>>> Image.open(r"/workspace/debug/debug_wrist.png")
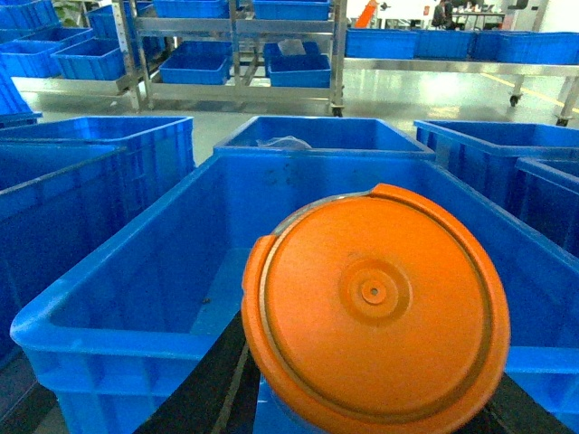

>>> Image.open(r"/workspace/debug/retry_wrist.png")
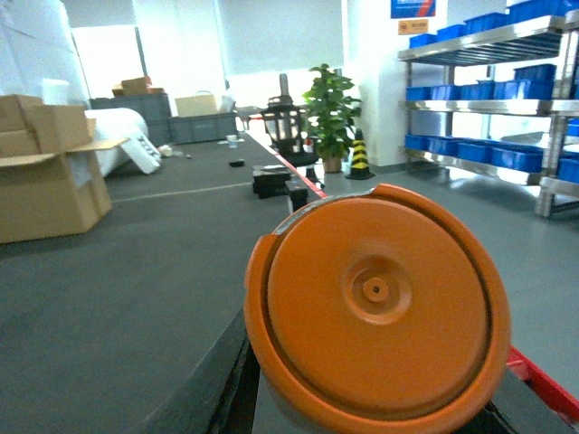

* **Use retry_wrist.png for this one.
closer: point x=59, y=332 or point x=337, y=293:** Point x=337, y=293
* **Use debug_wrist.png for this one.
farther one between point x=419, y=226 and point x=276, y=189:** Point x=276, y=189
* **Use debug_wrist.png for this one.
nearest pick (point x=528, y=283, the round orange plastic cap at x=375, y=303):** The round orange plastic cap at x=375, y=303
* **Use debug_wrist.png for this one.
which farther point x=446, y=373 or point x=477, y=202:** Point x=477, y=202
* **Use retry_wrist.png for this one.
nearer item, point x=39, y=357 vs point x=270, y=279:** Point x=270, y=279
